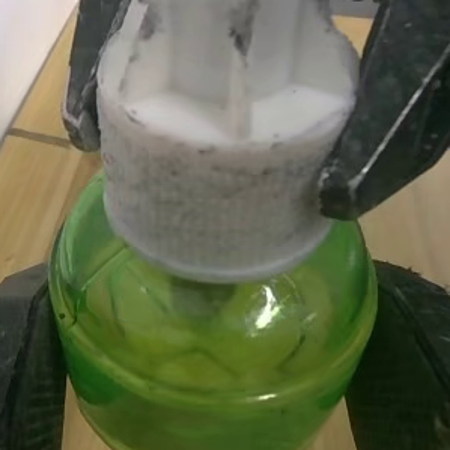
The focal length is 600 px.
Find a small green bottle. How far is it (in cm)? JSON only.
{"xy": [206, 381], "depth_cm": 6.5}
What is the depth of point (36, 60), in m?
0.46
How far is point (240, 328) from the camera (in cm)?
6.4
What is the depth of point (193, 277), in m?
0.06
